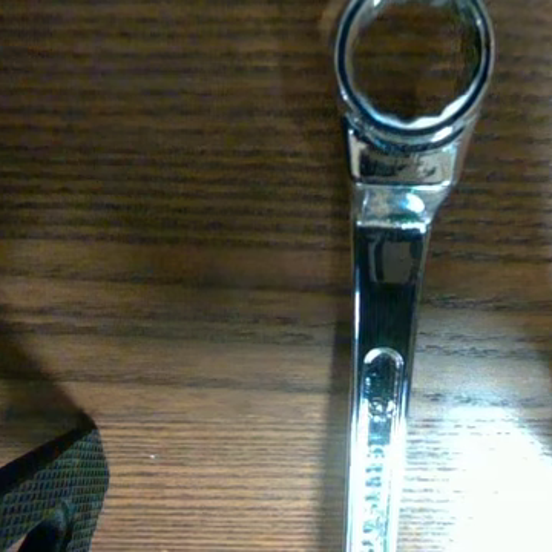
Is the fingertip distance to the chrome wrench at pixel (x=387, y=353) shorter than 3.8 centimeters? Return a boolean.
true
